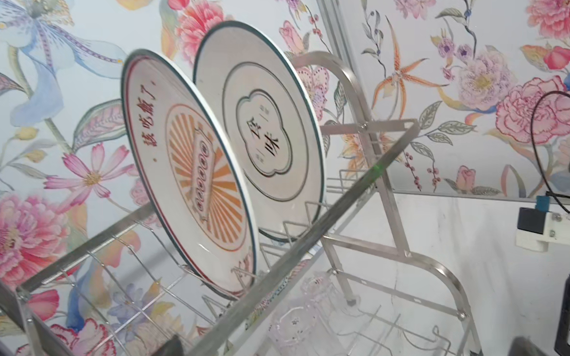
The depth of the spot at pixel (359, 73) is 0.836 m.
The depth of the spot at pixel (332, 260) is 0.557 m.
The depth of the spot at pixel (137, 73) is 0.290 m.
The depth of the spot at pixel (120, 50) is 0.561 m.
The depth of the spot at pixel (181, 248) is 0.361 m.
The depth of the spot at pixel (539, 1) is 0.491 m.
